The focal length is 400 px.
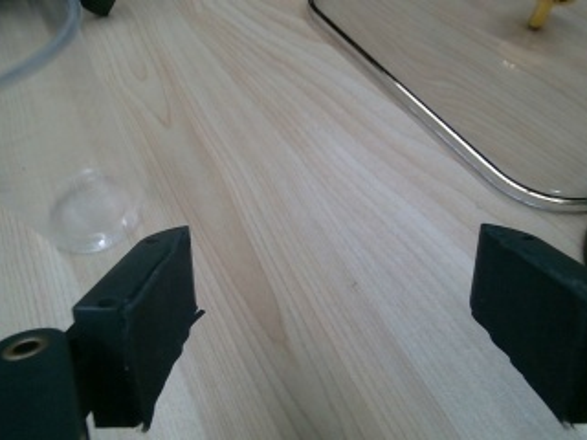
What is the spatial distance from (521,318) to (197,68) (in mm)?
237

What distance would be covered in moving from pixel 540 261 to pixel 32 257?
0.645ft

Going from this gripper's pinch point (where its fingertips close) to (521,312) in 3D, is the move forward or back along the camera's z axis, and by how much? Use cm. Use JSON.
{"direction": "back", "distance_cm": 3.1}

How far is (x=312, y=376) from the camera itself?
0.148 meters

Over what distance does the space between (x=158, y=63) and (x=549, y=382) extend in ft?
0.876

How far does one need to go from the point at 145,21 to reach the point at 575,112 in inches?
11.36

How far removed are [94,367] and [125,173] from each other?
15.9cm

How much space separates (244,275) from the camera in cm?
17.2

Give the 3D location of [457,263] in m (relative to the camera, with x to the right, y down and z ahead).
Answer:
(0.071, 0.019, 0.172)

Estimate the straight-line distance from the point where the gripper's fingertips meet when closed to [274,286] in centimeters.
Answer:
6.3

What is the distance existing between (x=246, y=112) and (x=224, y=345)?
0.439 feet

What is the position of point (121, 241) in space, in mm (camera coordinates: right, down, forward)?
(-79, 10, 184)

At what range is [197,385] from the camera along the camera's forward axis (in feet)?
0.484

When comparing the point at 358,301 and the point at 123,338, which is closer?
the point at 123,338

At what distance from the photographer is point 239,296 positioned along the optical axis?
0.167 m

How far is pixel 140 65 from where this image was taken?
0.854 ft

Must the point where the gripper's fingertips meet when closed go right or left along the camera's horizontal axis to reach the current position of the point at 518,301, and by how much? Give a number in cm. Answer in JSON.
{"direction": "right", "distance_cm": 3.7}

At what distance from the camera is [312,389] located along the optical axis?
0.145m

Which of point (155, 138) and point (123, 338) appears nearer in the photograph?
point (123, 338)

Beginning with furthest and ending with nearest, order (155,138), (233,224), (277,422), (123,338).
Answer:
(155,138) > (233,224) > (277,422) > (123,338)

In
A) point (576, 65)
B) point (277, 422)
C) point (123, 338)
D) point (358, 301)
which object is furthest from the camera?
point (576, 65)

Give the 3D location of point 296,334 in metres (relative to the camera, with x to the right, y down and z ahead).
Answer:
(0.001, 0.045, 0.157)

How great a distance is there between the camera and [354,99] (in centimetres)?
23.3

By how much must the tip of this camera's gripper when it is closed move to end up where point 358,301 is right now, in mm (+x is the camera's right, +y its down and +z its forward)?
(17, 25, 51)

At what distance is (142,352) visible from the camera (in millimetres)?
69

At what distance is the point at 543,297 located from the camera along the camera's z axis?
7.5 centimetres

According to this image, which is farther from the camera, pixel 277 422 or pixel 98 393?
pixel 277 422
